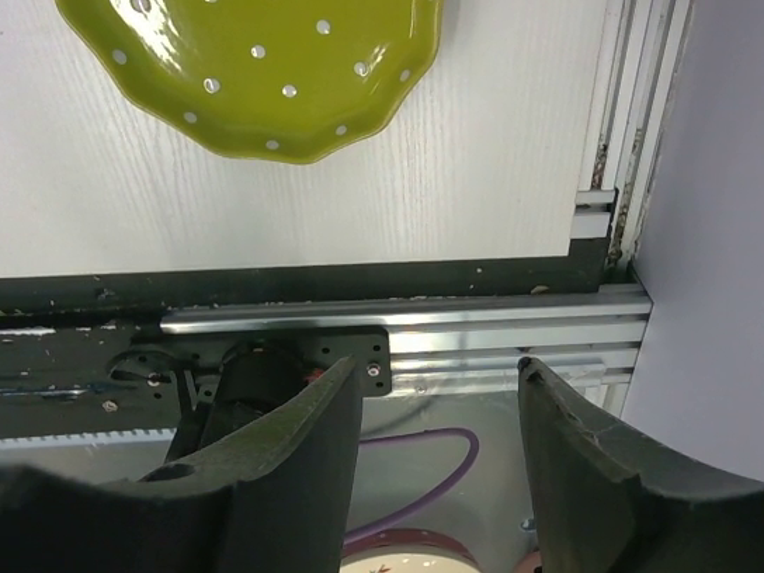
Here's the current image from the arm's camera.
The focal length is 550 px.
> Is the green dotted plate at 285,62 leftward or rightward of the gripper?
Left, as far as I can tell.
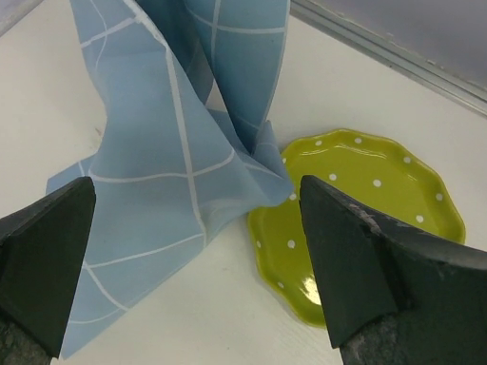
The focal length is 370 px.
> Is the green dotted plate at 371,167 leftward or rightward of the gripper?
Right, as far as I can tell.
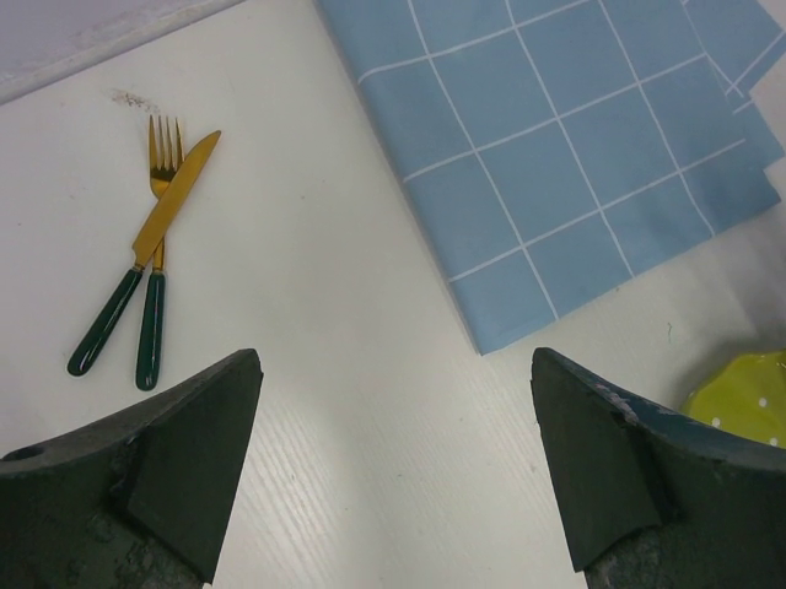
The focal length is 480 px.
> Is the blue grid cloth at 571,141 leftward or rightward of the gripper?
Right, as far as I can tell.
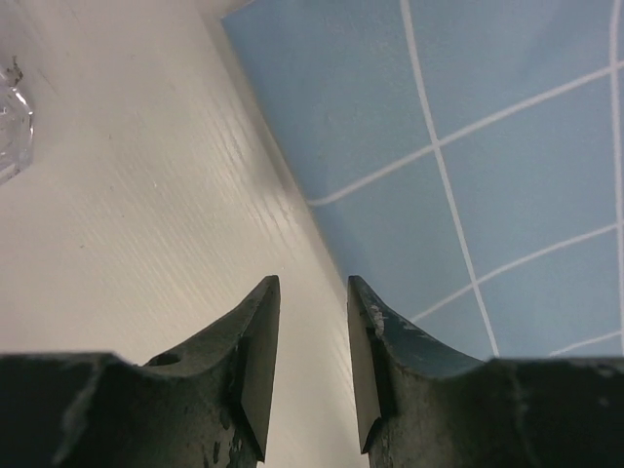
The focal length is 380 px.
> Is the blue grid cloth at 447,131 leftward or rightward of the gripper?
Right, as far as I can tell.
